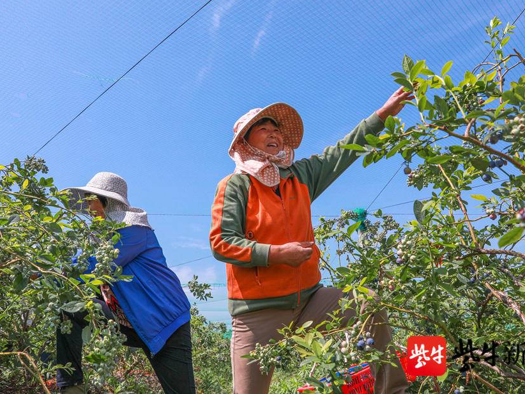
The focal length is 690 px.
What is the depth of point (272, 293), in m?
2.395
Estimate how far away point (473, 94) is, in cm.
177.8
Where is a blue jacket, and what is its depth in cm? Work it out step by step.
Position in the image: (147, 287)
Endpoints: (128, 227), (163, 345)
Size in pixels = √((163 - 128)² + (345 - 227)²) = 123 px
Physical size ≈ 50.9 cm
Distance = focal length × physical size / size in pixels = 690 × 50.9 / 123 = 285.5 cm
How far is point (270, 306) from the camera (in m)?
2.394
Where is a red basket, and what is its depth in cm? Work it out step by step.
Position in the image: (363, 378)
Endpoints: (298, 391), (405, 368)
Size in pixels = √((405 - 298)² + (391 - 368)²) = 109 px
Physical size ≈ 38.0 cm
Distance = focal length × physical size / size in pixels = 690 × 38.0 / 109 = 240.6 cm
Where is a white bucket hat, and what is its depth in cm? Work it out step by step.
Position in the image: (112, 197)
Endpoints: (64, 189), (151, 226)
Size in pixels = √((151 - 64)² + (226 - 189)²) = 95 px
Physical size ≈ 42.5 cm
Distance = focal length × physical size / size in pixels = 690 × 42.5 / 95 = 308.7 cm
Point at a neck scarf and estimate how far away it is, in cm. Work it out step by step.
Position in the image: (261, 162)
Endpoints: (231, 155), (289, 167)
Size in pixels = √((289 - 231)² + (167 - 155)²) = 59 px
Physical size ≈ 22.3 cm
Distance = focal length × physical size / size in pixels = 690 × 22.3 / 59 = 260.8 cm
